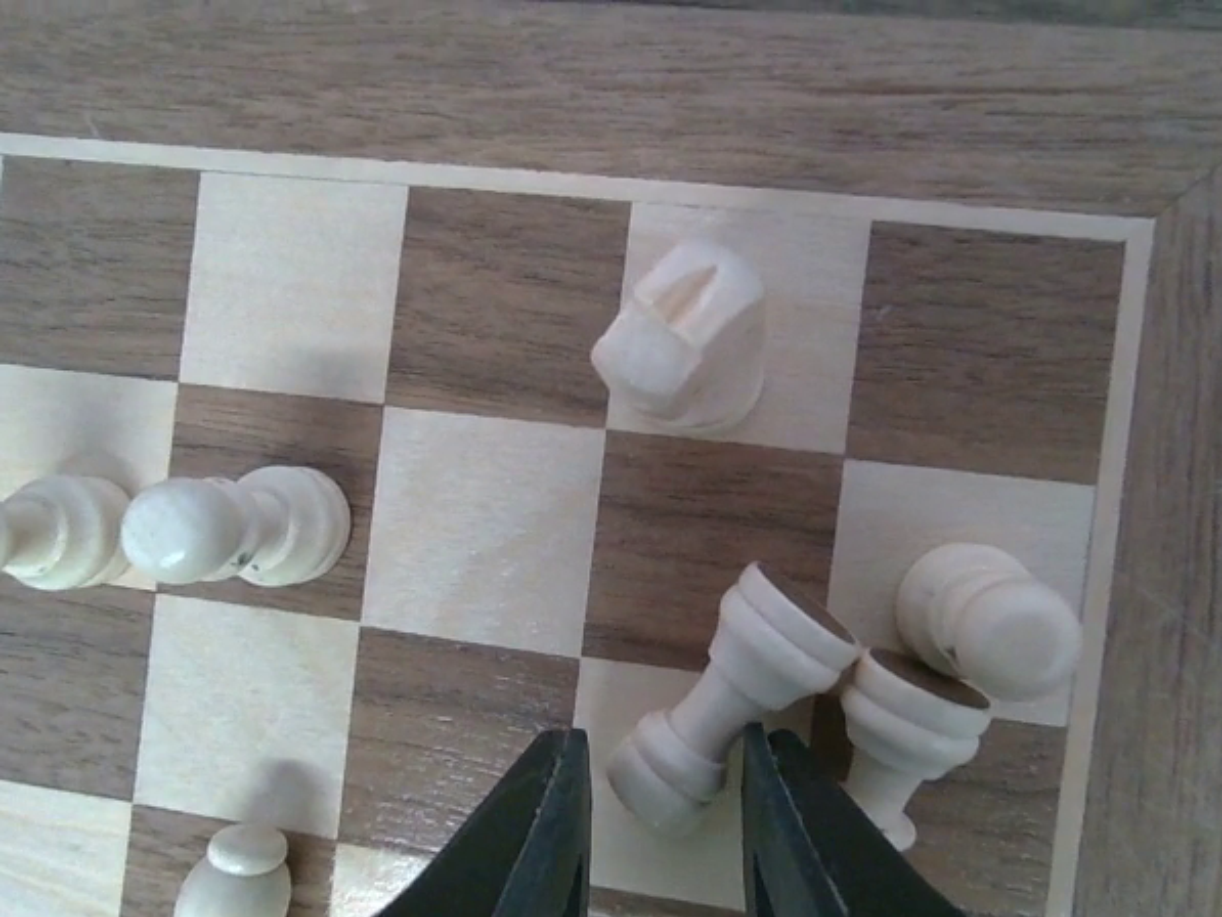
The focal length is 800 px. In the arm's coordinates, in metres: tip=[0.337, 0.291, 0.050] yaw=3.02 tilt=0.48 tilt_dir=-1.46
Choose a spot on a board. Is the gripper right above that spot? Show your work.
Board: at (379, 312)
Spot straight below the gripper: (664, 779)
Offset right in the picture ≈ -0.040 m
Offset up in the picture ≈ 0.060 m
Picture right, in the arm's axes = (cos(yaw), sin(yaw)) = (cos(3.02), sin(3.02)) = (-0.993, 0.121)
Picture up, in the arm's axes = (-sin(yaw), cos(yaw)) = (-0.121, -0.993)
Move = offset right × picture right + offset up × picture up = -0.040 × (-0.993, 0.121) + 0.060 × (-0.121, -0.993) = (0.032, -0.064) m
New position = tip + move = (0.337, 0.291) + (0.032, -0.064) = (0.369, 0.227) m
Distance to move = √(0.032² + (-0.064)²) = 0.072 m
Lined up (within 0.02 m)? 0.072 ≥ 0.02, so no
